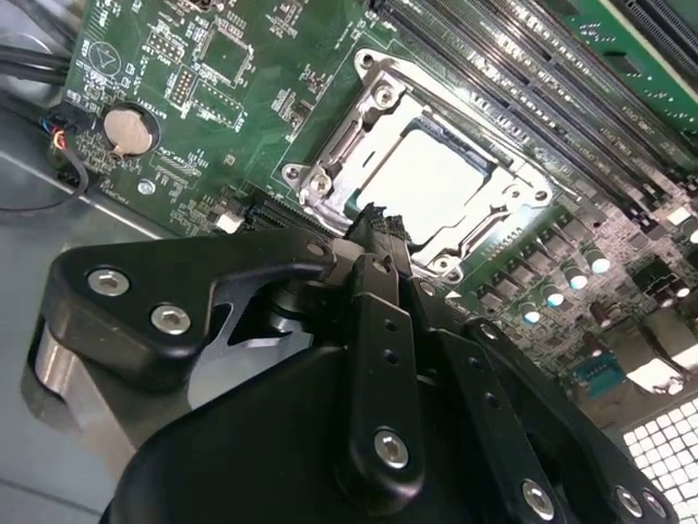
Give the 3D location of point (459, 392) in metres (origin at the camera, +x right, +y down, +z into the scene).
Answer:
(0.021, 0.025, 0.082)

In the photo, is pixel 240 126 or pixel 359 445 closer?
pixel 359 445

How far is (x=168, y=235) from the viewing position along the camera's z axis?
213mm

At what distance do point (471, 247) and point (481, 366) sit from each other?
4.52 inches

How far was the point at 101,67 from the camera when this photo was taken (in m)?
0.17

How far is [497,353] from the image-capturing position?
108 millimetres

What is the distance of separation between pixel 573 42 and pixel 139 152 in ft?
0.57

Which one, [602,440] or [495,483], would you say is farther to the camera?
[602,440]

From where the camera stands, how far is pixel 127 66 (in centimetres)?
16.9

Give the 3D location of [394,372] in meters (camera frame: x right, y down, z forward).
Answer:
(0.009, 0.020, 0.079)

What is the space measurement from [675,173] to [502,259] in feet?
0.25

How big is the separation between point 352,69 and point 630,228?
0.469ft

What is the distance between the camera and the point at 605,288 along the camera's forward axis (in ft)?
0.70

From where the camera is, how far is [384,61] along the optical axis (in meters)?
0.16

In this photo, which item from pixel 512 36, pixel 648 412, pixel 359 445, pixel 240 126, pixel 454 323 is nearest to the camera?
pixel 359 445

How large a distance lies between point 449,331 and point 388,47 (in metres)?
0.11

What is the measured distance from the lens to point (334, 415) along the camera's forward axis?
0.234ft

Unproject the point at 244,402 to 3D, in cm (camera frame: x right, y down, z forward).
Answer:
(-1.6, 2.2, 6.7)

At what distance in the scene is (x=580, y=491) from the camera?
0.264 ft

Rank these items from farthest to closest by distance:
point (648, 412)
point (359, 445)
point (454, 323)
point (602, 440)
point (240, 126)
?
point (648, 412)
point (240, 126)
point (454, 323)
point (602, 440)
point (359, 445)

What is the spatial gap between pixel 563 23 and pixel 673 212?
0.281ft

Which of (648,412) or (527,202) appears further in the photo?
(648,412)

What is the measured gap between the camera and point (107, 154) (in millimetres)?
192
